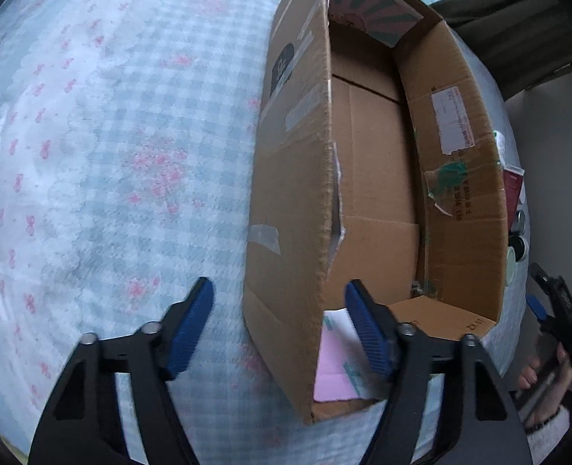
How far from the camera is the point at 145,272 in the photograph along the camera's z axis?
12.6 centimetres

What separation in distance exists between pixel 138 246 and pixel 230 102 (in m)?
0.12

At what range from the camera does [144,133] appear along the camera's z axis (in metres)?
0.12

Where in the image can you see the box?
(292,202)

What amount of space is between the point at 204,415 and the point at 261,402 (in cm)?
4.6

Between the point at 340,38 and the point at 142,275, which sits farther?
the point at 340,38

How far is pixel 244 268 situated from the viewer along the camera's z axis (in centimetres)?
15.1

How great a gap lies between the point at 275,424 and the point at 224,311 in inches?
4.36

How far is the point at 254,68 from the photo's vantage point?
159mm

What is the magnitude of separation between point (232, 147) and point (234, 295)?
100 mm

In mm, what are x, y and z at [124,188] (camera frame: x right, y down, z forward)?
(-101, -27, 120)

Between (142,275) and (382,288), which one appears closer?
(142,275)

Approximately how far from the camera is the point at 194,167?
0.458 ft

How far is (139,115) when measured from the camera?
4.74 inches

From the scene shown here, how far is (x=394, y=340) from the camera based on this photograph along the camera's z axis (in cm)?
6.8

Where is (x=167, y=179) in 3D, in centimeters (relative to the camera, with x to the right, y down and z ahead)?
(-7.5, -3.3, 13.2)

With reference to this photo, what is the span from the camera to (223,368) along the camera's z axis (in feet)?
0.46
